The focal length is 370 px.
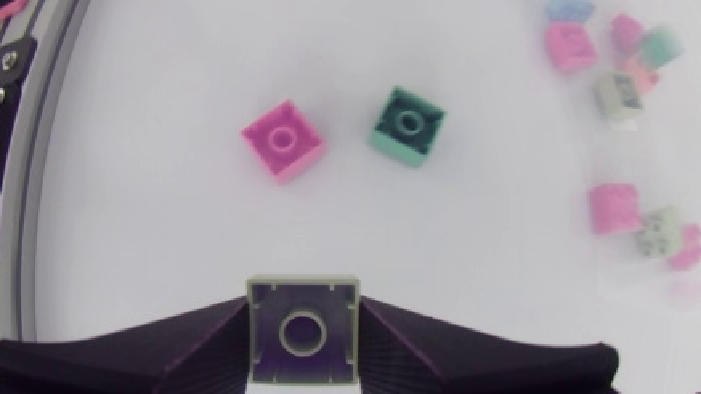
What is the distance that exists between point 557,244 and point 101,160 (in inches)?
11.41

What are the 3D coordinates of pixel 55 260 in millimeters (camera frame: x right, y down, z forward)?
(-184, 39, 172)

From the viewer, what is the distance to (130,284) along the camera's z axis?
175mm

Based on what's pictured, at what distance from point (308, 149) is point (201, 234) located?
0.074 metres

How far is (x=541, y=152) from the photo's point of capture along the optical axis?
0.705 feet

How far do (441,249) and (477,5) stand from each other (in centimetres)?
18.6

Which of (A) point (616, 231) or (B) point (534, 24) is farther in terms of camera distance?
(B) point (534, 24)

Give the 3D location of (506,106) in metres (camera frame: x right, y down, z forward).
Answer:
(0.103, -0.059, 0.220)

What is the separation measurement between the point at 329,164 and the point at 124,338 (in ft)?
0.511

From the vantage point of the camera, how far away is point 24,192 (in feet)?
0.535

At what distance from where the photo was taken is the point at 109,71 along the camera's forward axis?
0.203 metres

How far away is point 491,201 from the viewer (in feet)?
0.669

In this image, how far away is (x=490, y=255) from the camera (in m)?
0.196

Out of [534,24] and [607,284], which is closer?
[607,284]

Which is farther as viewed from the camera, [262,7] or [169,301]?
[262,7]

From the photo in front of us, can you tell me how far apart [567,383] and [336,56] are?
0.213 m

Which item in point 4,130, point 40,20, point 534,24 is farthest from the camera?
point 534,24

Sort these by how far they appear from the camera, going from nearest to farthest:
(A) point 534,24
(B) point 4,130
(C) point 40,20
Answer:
(B) point 4,130 < (C) point 40,20 < (A) point 534,24

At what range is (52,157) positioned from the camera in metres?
0.186

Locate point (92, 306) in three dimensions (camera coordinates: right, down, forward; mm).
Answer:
(-151, 65, 169)

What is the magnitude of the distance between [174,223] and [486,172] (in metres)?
0.183

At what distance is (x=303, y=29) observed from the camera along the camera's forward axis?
0.220 m

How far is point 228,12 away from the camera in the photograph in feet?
0.721
